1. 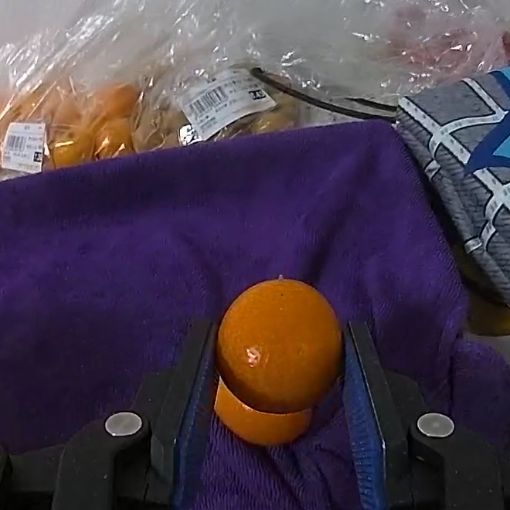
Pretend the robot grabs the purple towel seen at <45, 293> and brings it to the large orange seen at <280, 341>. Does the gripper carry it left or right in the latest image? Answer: Right
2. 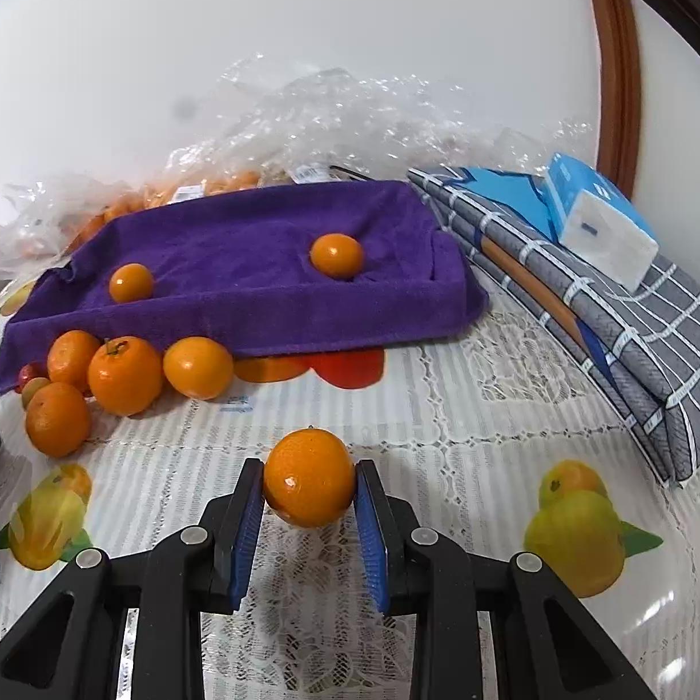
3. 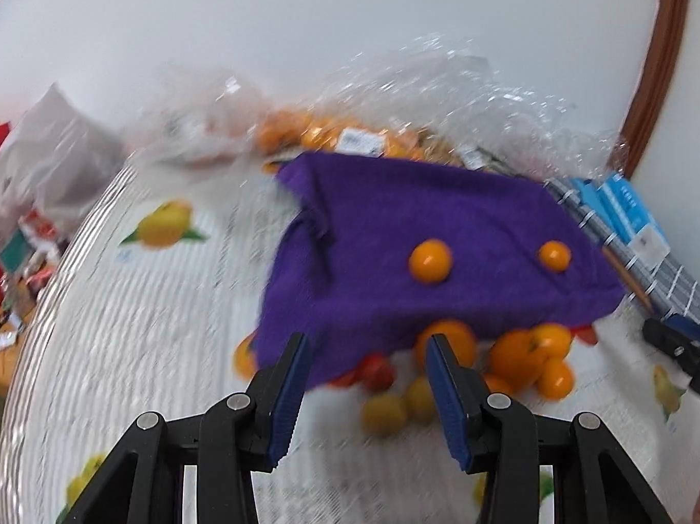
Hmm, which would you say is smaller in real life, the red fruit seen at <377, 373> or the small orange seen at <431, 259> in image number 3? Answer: The red fruit
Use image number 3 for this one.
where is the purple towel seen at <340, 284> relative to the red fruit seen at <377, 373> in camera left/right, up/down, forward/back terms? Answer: Left by 0.027 m, up by 0.049 m, forward by 0.062 m
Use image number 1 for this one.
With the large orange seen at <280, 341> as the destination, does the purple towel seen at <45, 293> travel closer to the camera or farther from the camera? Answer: Closer
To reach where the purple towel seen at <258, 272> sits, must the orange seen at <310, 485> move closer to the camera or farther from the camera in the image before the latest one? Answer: Farther
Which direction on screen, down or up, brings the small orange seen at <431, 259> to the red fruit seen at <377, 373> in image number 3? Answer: Down
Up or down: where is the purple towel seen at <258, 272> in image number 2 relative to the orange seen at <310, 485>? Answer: Up
